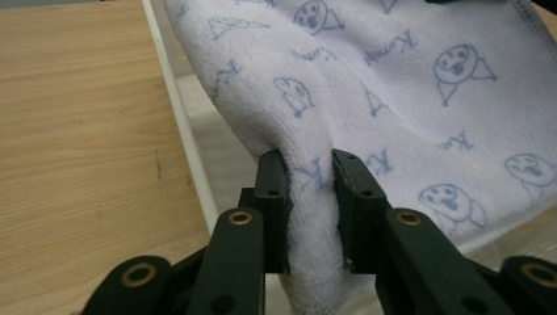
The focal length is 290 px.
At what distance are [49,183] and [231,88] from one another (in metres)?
0.203

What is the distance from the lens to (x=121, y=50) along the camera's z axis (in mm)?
316

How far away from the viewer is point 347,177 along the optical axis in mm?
85

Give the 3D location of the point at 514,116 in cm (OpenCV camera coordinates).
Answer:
(12.0, -2.1, 14.4)

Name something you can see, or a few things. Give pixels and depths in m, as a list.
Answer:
- towel (309, 177): 0.090 m

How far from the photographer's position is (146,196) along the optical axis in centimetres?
21.6

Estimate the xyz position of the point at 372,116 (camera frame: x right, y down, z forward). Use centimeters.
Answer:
(4.0, -1.8, 12.1)

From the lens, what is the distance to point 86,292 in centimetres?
17.5

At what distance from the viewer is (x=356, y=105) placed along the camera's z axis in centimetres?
12.0

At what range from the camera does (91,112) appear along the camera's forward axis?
0.851 ft

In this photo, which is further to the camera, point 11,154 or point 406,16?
point 11,154

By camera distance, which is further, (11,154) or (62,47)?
(62,47)

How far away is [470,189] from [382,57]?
83 millimetres

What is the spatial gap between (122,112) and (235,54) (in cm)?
20.6

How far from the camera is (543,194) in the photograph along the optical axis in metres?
0.126

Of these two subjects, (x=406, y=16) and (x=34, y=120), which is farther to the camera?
(x=34, y=120)

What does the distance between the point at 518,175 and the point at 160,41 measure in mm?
215

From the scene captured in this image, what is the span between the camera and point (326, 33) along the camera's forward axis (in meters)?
0.156
